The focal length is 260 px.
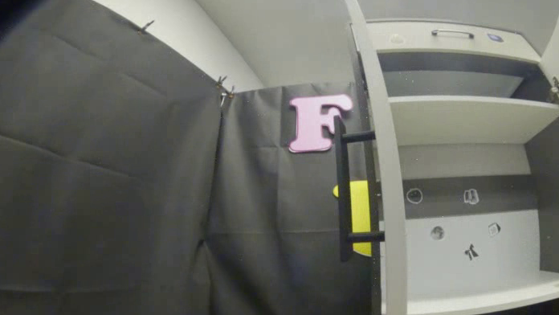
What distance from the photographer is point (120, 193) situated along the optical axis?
0.509 m

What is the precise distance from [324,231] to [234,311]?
15.23 inches

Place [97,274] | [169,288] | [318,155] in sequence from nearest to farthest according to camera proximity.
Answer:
[97,274], [169,288], [318,155]

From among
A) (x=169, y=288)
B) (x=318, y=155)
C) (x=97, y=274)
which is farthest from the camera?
(x=318, y=155)

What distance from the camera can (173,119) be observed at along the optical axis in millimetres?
716

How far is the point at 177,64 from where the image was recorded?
0.757 meters

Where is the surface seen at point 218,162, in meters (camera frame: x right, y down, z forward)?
(-0.198, 0.013, 0.817)

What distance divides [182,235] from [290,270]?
32.1 cm

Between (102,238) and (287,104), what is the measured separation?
27.12 inches

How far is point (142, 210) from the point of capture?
21.82 inches

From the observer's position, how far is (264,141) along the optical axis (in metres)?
0.806

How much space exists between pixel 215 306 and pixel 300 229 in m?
0.382

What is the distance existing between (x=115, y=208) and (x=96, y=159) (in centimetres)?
13.3

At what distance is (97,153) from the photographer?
1.559ft

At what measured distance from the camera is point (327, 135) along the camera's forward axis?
761 mm

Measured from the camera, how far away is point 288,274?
2.074ft

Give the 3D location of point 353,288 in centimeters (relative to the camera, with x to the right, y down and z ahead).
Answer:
(19.6, 38.9, 57.8)

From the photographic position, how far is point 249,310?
0.613 metres

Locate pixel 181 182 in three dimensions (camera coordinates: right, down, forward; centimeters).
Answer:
(-27.9, 7.0, 69.6)

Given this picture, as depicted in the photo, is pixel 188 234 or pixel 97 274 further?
pixel 188 234

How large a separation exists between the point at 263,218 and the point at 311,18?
130.3 cm

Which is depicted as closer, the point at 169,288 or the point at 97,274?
the point at 97,274

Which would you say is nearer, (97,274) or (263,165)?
(97,274)
